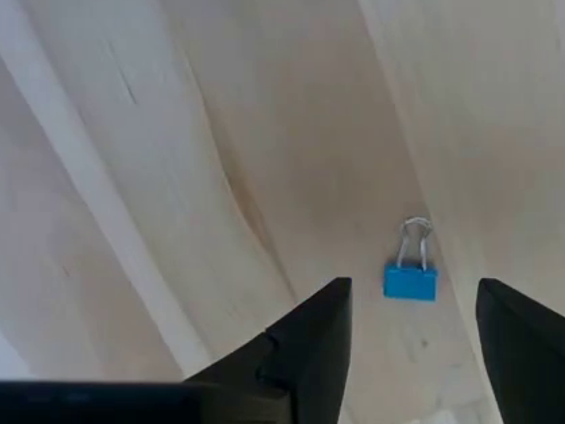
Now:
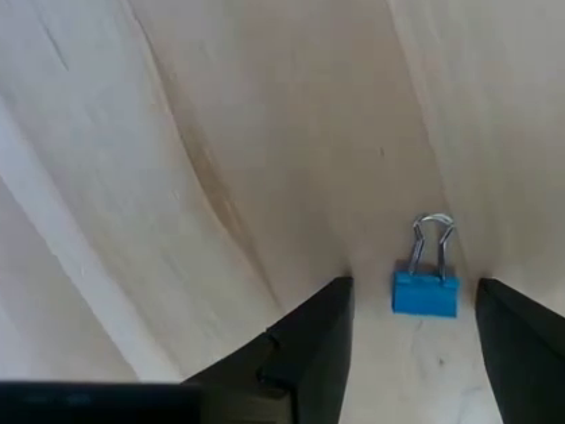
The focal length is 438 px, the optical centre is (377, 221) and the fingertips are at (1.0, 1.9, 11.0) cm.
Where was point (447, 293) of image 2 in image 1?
[428, 281]
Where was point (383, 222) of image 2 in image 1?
[376, 224]
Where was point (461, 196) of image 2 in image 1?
[437, 202]
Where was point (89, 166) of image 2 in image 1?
[151, 184]
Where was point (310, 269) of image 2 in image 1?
[320, 262]
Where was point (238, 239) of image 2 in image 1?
[260, 239]
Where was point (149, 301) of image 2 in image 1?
[189, 294]
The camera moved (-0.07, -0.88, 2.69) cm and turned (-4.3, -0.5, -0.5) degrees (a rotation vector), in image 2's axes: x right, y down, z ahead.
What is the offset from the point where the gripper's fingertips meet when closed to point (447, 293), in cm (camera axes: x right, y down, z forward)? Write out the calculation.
In image 1: (428, 281)
Lens distortion: small
Corrected for the turn = (428, 281) rotated by (4.3, 0.5, 0.5) degrees = (431, 248)
Shift in y = 248 - 293 = -45 px
Pixels from centre = 248 - 221 = 27 px
Depth = (focal length × move down - pixels from centre × move ahead) / shift = (438 × (-0.88) - 27 × 2.69) / (-45) = (-385.44 - 72.63) / (-45) = -458.07 / (-45) = 10.2 cm
Right of the camera = (x - centre x) × depth / focal length = (447 - 377) × 10.2 / 438 = 1.6 cm
Down from the camera = (y - centre y) × depth / focal length = (293 - 221) × 10.2 / 438 = 1.7 cm
Offset = (right, down, depth) - fingertips = (1.6, 1.7, 10.2) - (1.0, 1.9, 11.0) = (0.6, -0.2, -0.8) cm
Between the fingers? yes
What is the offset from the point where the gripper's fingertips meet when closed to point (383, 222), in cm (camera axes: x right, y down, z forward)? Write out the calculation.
In image 1: (376, 224)
Lens distortion: small
Corrected for the turn = (376, 224) rotated by (4.3, 0.5, 0.5) degrees = (380, 191)
Shift in y = 191 - 222 = -31 px
Pixels from centre = 191 - 221 = -30 px
Depth = (focal length × move down - pixels from centre × move ahead) / shift = (438 × (-0.88) - (-30) × 2.69) / (-31) = (-385.44 - (-80.7)) / (-31) = -304.74 / (-31) = 9.8 cm
Right of the camera = (x - centre x) × depth / focal length = (383 - 377) × 9.8 / 438 = 0.1 cm
Down from the camera = (y - centre y) × depth / focal length = (222 - 221) × 9.8 / 438 = 0.0 cm
Offset = (right, down, depth) - fingertips = (0.1, 0.0, 9.8) - (1.0, 1.9, 11.0) = (-0.9, -1.9, -1.2) cm
Between the fingers? no
